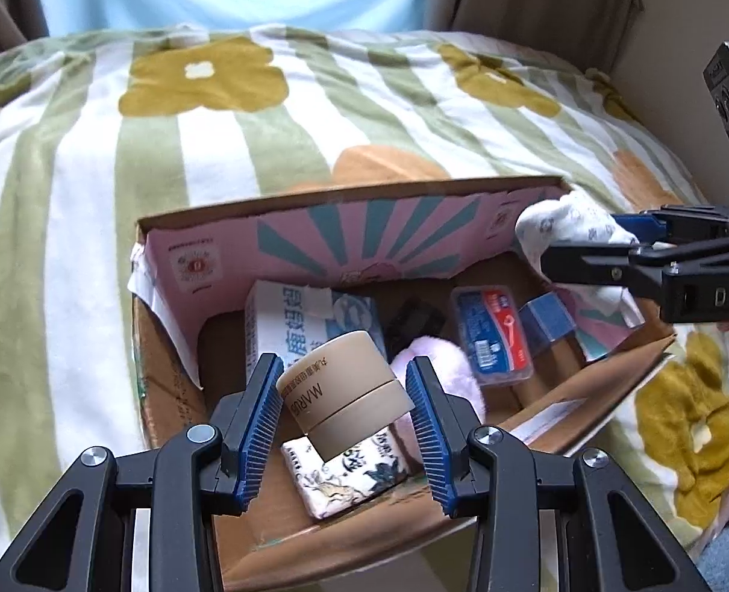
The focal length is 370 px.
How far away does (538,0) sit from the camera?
2.473 ft

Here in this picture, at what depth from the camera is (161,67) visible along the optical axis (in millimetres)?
424

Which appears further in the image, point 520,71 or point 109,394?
point 520,71

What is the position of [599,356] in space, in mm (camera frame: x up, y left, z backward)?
(-53, -196, -264)

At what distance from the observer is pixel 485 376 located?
24.3 cm

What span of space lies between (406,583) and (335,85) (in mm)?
574

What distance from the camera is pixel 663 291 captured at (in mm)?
103

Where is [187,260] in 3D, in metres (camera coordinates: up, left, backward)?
(0.019, 0.099, -0.190)

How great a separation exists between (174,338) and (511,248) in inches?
11.59

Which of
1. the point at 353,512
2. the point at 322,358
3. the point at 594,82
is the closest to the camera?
the point at 322,358

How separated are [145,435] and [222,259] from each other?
0.378 feet

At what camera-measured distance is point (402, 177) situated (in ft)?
1.216

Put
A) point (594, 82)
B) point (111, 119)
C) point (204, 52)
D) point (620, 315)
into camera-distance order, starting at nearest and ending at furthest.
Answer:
point (620, 315)
point (111, 119)
point (204, 52)
point (594, 82)

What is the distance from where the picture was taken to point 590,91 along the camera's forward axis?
78.3 cm

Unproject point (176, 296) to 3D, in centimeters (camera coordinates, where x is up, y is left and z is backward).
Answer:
(-0.2, 10.7, -19.3)

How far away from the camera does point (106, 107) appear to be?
360 millimetres

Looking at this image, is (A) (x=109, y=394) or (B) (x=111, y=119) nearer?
(A) (x=109, y=394)

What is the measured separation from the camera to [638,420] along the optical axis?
262 millimetres

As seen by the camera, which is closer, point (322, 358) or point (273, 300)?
point (322, 358)

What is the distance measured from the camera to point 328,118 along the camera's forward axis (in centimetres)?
41.5

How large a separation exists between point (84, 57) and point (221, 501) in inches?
27.73

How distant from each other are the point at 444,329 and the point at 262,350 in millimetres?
145

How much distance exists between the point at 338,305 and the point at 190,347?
9.6cm
